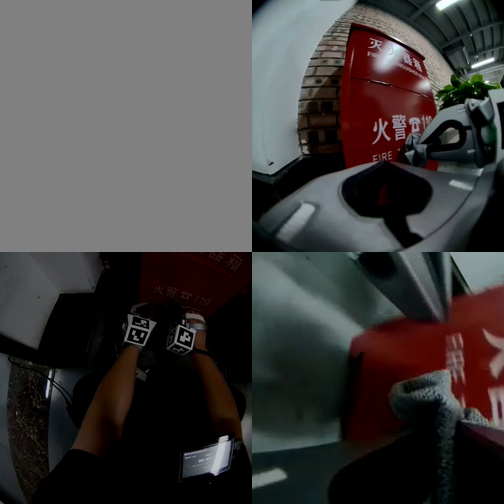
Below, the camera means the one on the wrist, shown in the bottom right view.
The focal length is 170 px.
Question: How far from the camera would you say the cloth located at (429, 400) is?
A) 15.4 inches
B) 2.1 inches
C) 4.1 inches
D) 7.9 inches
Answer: C

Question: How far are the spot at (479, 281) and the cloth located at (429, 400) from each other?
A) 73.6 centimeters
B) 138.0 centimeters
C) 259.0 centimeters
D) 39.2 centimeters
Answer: D

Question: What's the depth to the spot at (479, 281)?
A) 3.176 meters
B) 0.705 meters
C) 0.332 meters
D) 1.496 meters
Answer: C

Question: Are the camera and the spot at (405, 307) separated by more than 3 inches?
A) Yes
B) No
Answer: A

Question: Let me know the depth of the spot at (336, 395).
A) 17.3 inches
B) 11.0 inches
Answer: B

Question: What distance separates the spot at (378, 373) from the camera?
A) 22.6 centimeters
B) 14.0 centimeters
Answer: A

